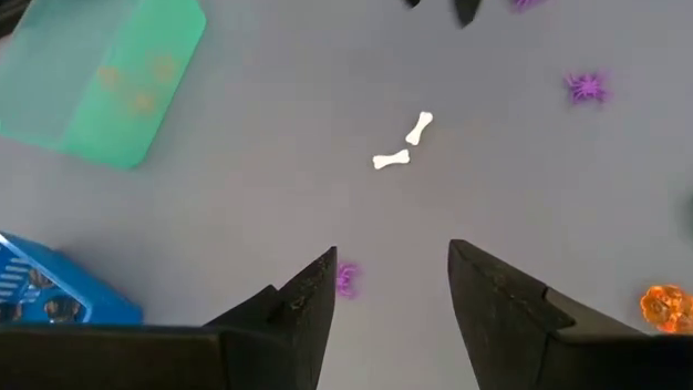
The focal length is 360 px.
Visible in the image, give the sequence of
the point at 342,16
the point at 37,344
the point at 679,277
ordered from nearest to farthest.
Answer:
the point at 37,344 < the point at 679,277 < the point at 342,16

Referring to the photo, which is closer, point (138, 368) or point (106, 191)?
point (138, 368)

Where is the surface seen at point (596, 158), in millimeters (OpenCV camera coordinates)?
(154, -22, 217)

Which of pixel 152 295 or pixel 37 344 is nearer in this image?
pixel 37 344

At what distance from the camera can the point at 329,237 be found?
24.8cm

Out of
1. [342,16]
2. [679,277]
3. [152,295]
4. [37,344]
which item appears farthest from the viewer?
[342,16]

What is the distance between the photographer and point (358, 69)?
283 mm

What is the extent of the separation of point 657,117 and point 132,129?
37.4cm

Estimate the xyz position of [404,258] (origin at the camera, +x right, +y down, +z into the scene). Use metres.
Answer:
(0.037, 0.041, 0.230)

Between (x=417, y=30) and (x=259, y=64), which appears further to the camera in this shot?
(x=259, y=64)

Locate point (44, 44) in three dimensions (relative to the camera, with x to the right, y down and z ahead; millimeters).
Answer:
(-280, -139, 334)

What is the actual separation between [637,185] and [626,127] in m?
0.038

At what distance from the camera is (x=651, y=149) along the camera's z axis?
211 millimetres

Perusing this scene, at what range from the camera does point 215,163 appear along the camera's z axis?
0.293m

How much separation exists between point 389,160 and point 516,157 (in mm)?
83

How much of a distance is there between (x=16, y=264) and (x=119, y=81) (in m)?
0.176

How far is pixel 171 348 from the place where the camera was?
3.6 centimetres

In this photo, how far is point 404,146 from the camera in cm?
25.3

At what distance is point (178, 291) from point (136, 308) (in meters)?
0.034

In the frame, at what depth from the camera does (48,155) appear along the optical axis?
1.147 feet

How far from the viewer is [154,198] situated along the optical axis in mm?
299

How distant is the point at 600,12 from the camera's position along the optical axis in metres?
0.244

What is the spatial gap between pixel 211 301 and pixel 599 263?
250 mm
